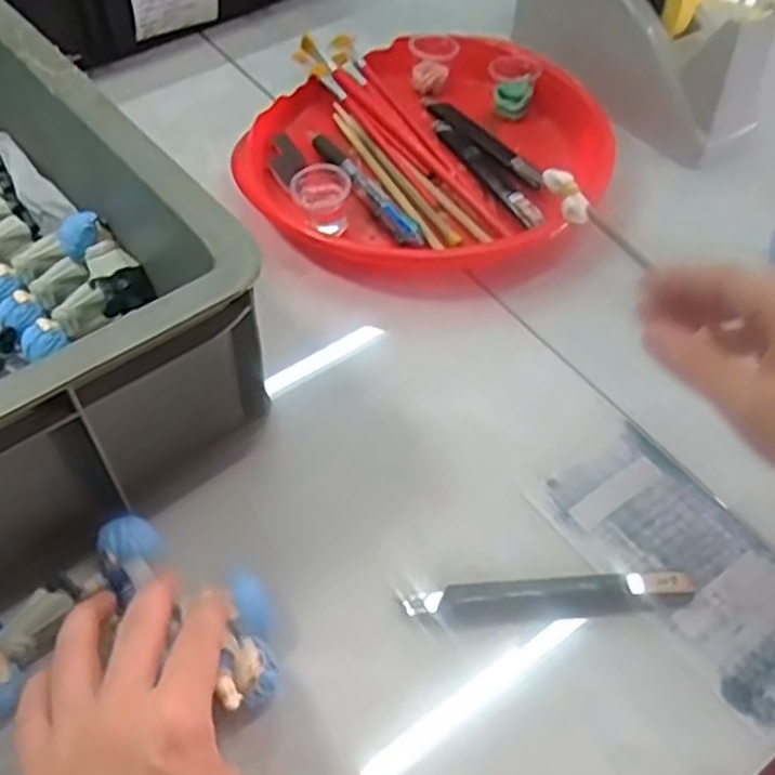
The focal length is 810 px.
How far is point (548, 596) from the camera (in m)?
0.38
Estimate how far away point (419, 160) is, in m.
0.55
